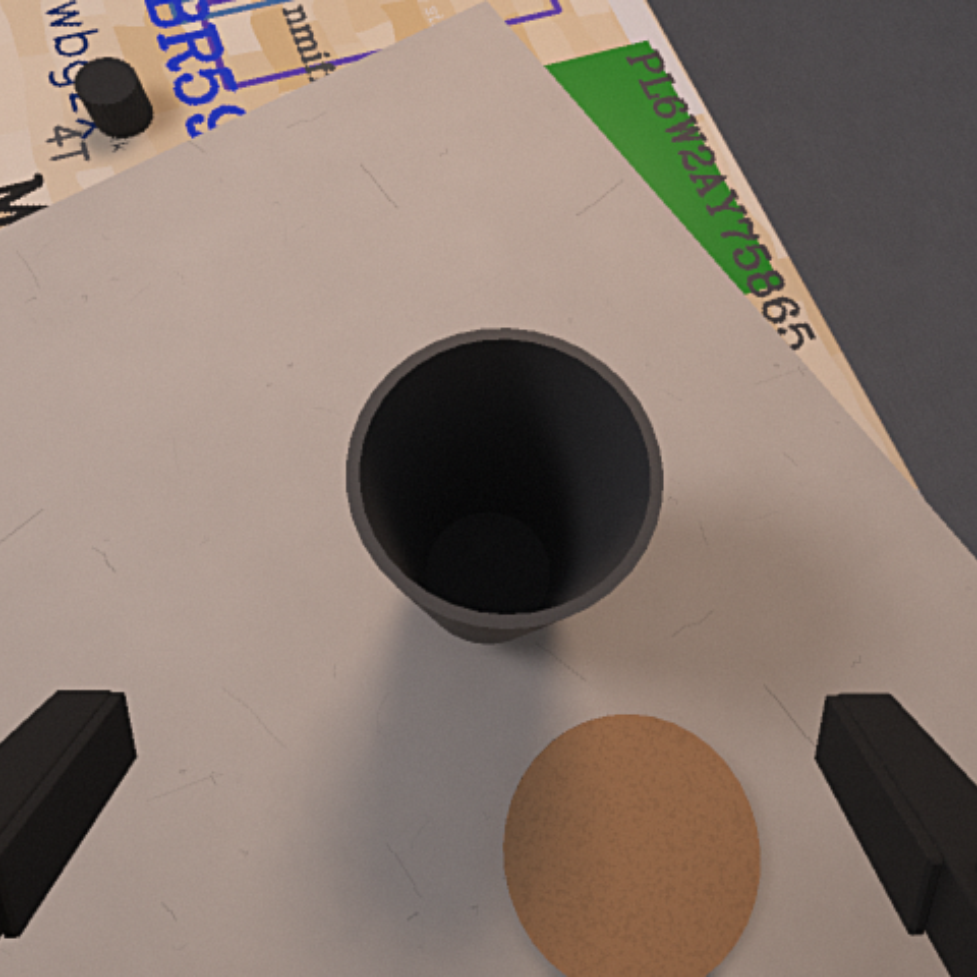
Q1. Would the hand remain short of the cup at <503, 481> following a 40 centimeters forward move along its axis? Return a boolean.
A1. false

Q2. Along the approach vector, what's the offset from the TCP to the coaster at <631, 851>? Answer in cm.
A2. roughly 12.2 centimeters

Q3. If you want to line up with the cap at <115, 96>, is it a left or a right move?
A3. left

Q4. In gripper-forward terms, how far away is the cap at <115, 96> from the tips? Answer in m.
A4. roughly 0.279 meters

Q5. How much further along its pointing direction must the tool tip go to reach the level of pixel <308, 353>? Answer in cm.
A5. roughly 23.2 centimeters

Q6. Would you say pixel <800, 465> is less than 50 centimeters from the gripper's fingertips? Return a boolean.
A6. true

